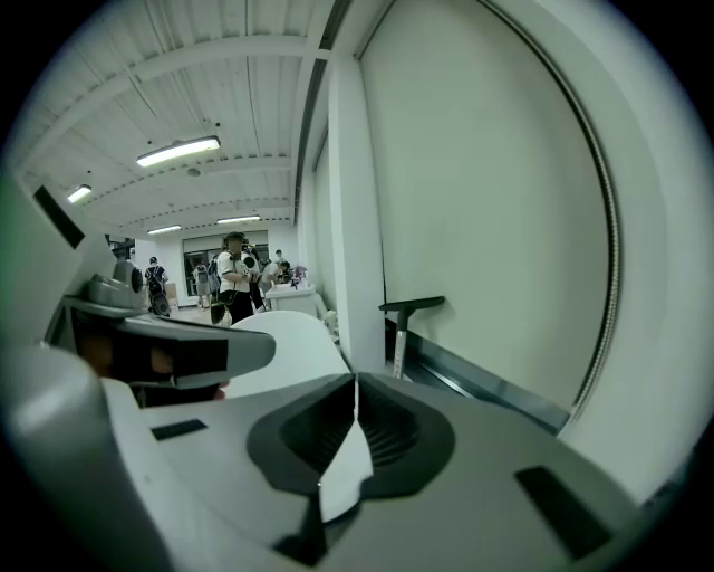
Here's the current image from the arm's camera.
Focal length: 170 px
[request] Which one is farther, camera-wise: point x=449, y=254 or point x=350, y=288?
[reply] point x=350, y=288
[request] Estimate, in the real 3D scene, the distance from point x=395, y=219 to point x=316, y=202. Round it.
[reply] 204 centimeters
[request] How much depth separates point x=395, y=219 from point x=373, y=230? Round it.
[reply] 12 centimeters
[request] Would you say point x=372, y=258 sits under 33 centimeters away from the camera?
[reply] nope
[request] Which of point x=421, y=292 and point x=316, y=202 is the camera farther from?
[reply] point x=316, y=202
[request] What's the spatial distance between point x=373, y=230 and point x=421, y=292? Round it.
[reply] 39 centimeters
